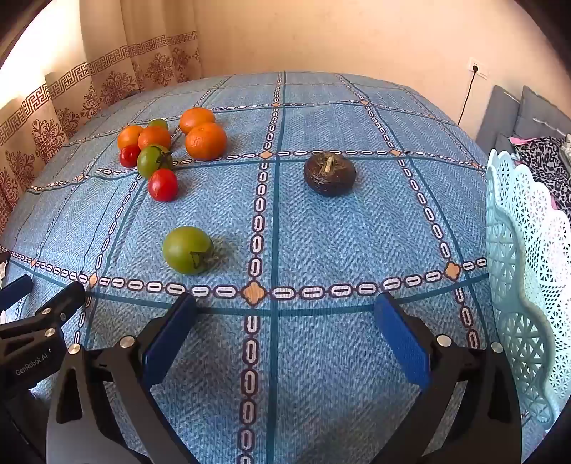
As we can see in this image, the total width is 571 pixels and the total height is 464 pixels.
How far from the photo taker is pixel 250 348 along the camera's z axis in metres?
0.097

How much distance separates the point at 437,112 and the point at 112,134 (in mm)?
572

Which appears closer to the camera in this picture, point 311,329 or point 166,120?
point 311,329

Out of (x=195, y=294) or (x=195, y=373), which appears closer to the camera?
(x=195, y=373)

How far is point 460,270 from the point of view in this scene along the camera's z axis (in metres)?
0.109

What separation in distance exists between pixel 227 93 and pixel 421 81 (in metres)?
1.119

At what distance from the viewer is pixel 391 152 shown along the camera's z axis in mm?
186

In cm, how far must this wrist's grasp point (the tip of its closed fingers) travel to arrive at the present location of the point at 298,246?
3.1

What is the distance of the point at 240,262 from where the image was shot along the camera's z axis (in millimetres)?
126

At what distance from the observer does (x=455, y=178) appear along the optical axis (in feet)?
0.536

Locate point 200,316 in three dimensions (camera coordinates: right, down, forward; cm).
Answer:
(-4.4, 4.4, 10.7)

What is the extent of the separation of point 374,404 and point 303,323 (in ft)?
0.188

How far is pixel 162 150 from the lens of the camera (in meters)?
0.163

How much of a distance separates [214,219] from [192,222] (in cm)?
1.7

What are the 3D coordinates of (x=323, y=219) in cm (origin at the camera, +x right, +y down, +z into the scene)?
(2.7, -1.0, 14.3)

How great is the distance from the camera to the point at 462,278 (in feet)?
0.345

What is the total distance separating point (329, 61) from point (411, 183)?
1044 millimetres

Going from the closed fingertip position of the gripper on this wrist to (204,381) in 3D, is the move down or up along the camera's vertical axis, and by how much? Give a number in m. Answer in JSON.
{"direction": "down", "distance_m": 0.036}

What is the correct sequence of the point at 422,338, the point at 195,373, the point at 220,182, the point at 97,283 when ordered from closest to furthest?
the point at 422,338
the point at 195,373
the point at 97,283
the point at 220,182

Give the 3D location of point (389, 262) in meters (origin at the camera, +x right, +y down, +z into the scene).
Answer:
(0.064, 0.017, 0.120)

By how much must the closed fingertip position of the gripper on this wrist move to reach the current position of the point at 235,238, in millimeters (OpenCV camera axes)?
(-31, -34, 7)

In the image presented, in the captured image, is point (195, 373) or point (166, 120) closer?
point (195, 373)

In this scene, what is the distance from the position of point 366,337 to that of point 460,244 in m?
0.099

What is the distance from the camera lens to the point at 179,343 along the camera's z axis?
0.274 ft

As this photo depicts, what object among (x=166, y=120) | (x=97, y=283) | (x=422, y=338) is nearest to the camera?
(x=422, y=338)

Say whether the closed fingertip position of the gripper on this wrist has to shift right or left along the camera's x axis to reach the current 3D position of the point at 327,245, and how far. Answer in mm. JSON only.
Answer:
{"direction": "right", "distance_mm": 26}

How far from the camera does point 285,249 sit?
0.131 m
